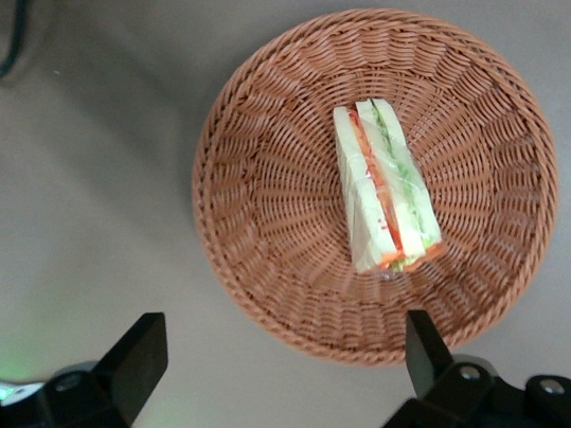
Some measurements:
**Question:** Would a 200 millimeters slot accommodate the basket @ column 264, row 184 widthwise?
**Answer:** No

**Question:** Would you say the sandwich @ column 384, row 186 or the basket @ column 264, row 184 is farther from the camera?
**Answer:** That's the basket.

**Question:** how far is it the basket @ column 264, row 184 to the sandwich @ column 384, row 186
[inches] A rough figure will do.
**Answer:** Roughly 5 inches in a straight line.

